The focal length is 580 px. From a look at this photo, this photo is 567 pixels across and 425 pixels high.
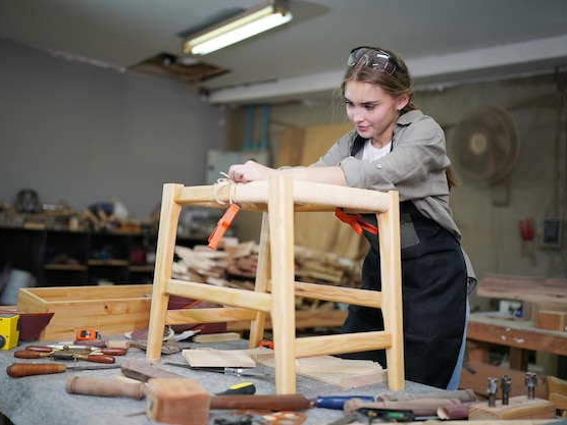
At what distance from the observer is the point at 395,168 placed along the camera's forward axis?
5.29 ft

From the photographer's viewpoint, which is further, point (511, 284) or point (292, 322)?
point (511, 284)

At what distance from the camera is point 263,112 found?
347 inches

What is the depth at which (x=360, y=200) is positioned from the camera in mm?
1506

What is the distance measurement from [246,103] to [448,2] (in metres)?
4.54

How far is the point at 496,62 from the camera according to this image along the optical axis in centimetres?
594

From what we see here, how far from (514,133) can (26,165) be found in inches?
226

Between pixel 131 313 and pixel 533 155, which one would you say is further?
pixel 533 155

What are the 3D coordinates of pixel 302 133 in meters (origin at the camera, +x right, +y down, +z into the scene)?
(0.26, -1.12, 8.11)

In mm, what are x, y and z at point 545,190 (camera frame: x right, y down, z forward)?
(2703, -232, 5995)

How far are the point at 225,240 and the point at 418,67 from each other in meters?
3.04

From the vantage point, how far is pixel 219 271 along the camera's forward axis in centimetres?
513

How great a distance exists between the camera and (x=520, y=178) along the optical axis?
6.16m

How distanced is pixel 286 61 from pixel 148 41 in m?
1.65

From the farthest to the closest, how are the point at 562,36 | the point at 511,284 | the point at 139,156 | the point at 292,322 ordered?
the point at 139,156 → the point at 562,36 → the point at 511,284 → the point at 292,322

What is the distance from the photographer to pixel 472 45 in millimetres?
5978

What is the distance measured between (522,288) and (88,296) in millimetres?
3014

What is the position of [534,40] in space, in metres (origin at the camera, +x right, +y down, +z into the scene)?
(2.47, -1.69, 5.70)

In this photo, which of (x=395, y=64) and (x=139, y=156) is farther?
(x=139, y=156)

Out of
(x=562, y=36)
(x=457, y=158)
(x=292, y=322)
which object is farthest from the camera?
(x=457, y=158)

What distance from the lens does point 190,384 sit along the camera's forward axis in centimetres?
123

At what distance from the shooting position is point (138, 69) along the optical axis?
26.7 feet

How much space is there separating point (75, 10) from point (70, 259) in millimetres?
2827
